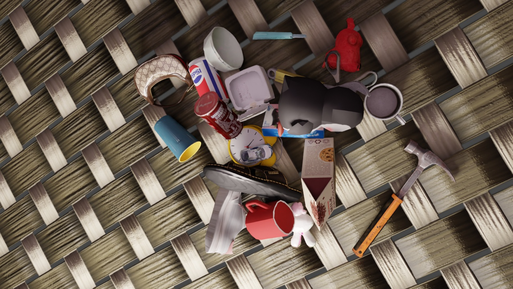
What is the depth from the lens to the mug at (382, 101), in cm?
87.1
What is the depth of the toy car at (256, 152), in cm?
93.1
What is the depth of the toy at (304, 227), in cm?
96.7
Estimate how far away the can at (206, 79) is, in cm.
97.8
